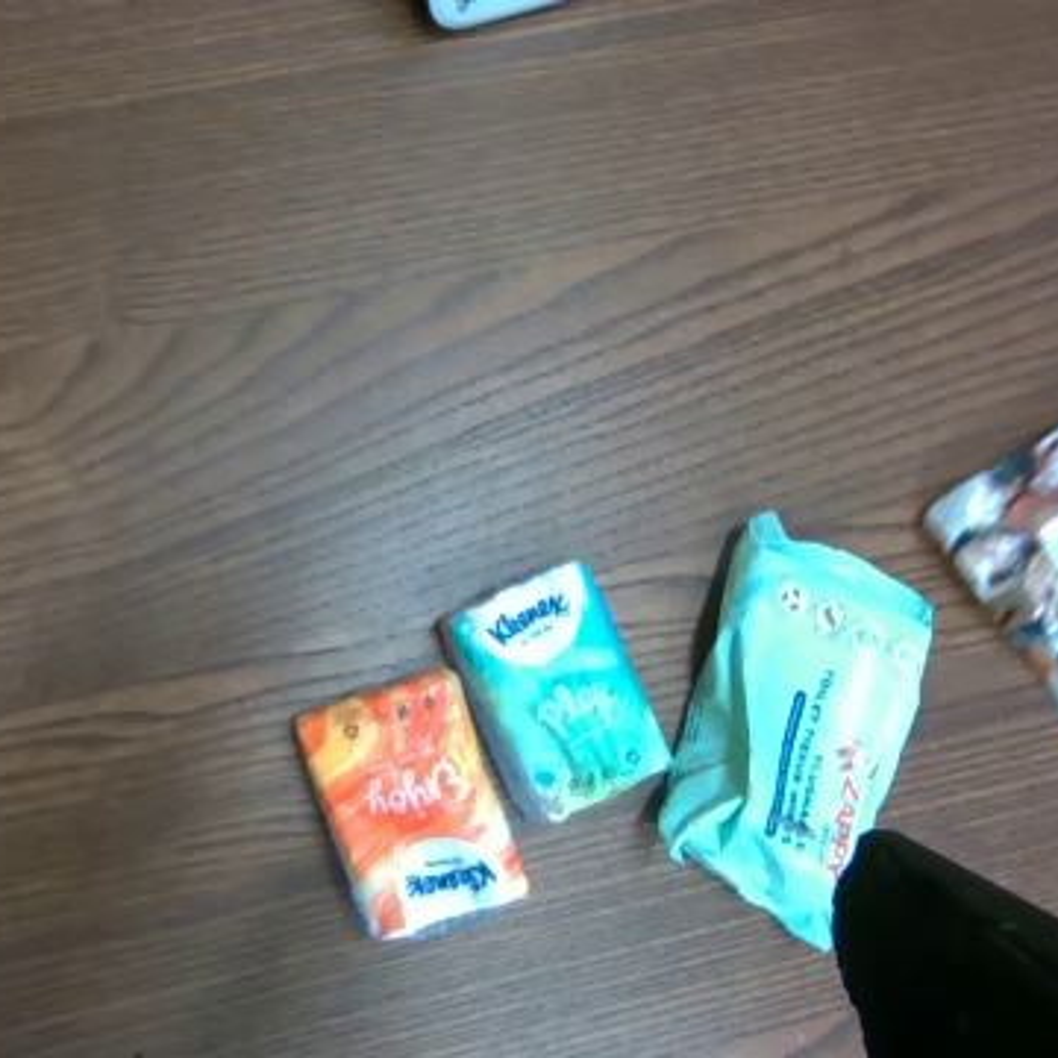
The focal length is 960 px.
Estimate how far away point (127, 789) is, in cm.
31.3
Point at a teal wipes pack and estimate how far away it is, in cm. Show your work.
Pixel: (803, 703)
Edge pixels: (739, 892), (850, 558)
Apparent size = √((850 − 739)² + (892 − 558)²) = 352 px
Physical size ≈ 11.9 cm
Distance = focal length × physical size / apparent size = 960 × 11.9 / 352 = 32.5 cm
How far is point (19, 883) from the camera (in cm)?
30.6
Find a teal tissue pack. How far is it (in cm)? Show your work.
Pixel: (536, 645)
Edge pixels: (511, 589), (601, 799)
Apparent size = √((601 − 511)² + (799 − 589)²) = 228 px
Physical size ≈ 7.2 cm
Distance = focal length × physical size / apparent size = 960 × 7.2 / 228 = 30.3 cm
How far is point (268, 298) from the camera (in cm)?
34.3
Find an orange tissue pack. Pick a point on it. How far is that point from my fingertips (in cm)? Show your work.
Where the fingertips would meet: at (378, 869), depth ≈ 9.5 cm
Orange tissue pack: at (392, 745), depth ≈ 29.3 cm
Ahead = object depth − fingertip depth = 29.3 − 9.5 = 19.8 cm
Right of the fingertips ≈ 0.2 cm
Down from the fingertips ≈ 3.2 cm
Straight-line distance = √(ahead² + right² + down²) = √(19.8² + 0.2² + 3.2²) = 20.1 cm
